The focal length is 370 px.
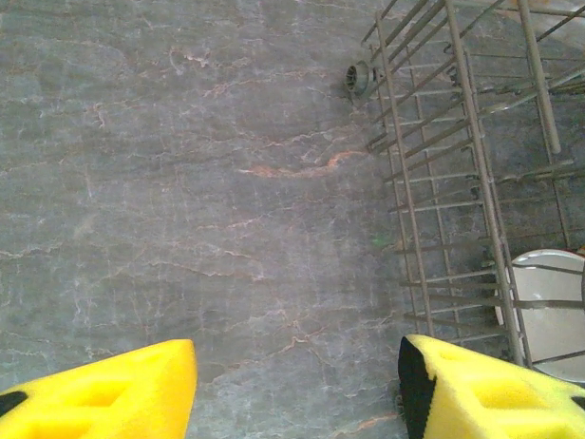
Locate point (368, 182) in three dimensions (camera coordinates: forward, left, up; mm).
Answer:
(397, -81, 39)

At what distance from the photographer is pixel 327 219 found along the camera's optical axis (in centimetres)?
37.6

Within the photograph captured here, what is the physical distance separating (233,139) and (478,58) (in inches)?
13.35

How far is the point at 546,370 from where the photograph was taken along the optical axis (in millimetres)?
344

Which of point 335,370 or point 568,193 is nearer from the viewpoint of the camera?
point 335,370

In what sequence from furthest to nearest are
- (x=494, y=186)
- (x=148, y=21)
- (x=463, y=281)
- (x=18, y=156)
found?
(x=494, y=186), (x=463, y=281), (x=148, y=21), (x=18, y=156)

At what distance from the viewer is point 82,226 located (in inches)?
12.32

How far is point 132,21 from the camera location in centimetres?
35.4

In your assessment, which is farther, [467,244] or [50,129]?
[467,244]

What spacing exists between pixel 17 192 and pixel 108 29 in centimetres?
17.0

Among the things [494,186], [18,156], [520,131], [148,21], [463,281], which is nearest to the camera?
[18,156]

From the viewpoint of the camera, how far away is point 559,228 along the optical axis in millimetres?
462

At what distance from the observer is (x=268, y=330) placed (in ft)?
1.121

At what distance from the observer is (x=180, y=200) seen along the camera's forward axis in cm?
33.9

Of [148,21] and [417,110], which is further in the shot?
[417,110]

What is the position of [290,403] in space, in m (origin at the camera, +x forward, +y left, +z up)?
(0.336, 0.002, -0.166)

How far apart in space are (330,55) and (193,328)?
31.6 cm

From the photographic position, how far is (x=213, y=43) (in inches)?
14.73

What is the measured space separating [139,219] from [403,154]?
0.235 metres

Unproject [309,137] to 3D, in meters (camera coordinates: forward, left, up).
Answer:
(0.386, -0.017, 0.085)

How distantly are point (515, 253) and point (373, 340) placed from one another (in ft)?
0.687

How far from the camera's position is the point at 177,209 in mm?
337
